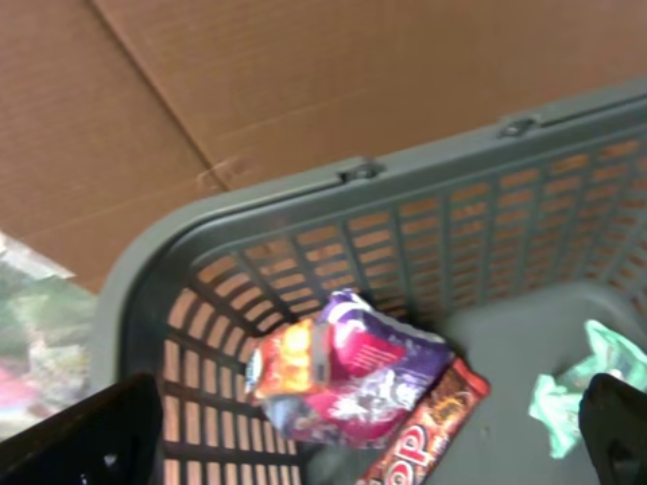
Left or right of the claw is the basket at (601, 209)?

Right.

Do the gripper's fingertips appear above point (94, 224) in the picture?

No.

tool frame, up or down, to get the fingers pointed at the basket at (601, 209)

Down.

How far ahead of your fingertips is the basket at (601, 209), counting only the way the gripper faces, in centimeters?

Approximately 25.9cm.

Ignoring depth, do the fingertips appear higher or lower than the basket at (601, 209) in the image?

Lower.

